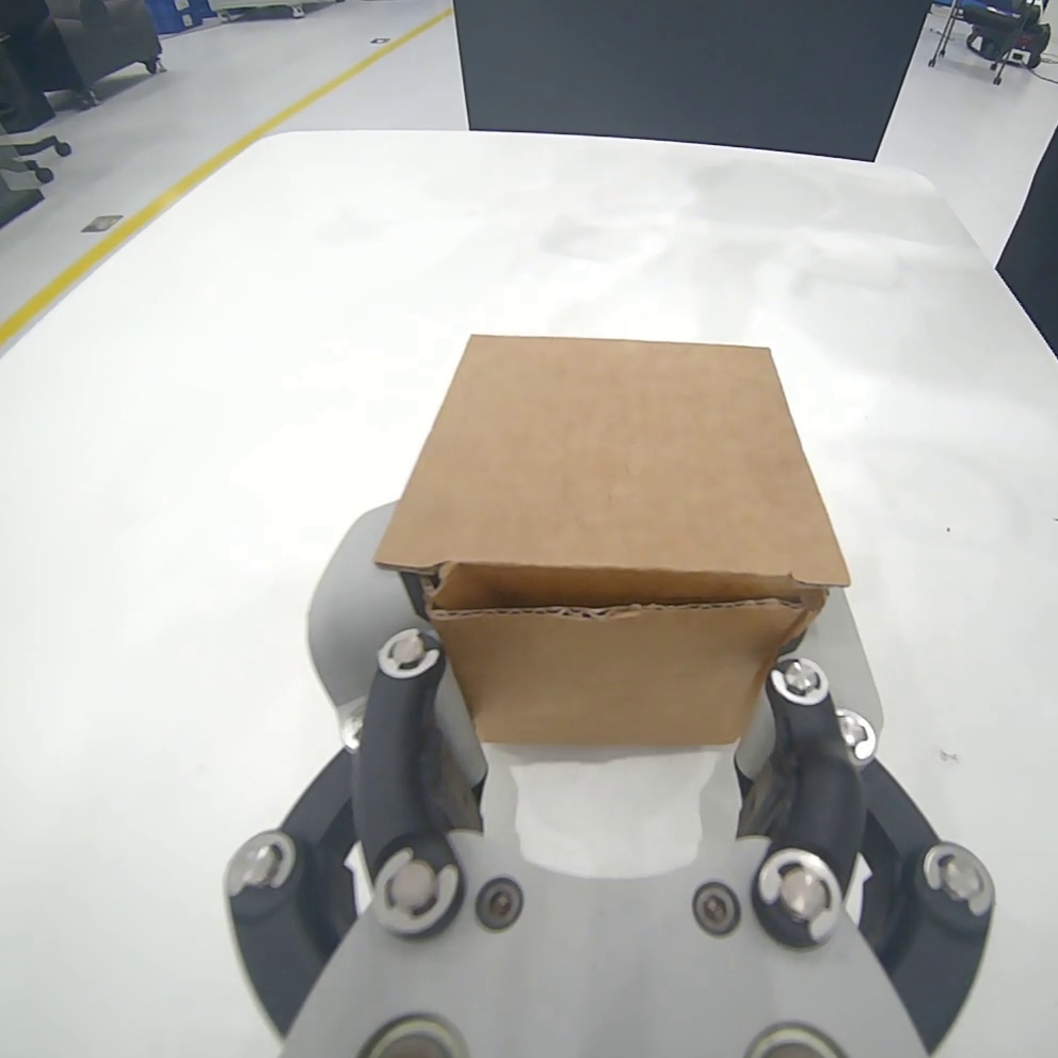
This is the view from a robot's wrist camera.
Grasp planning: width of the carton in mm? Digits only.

89

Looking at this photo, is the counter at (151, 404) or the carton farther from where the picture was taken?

counter

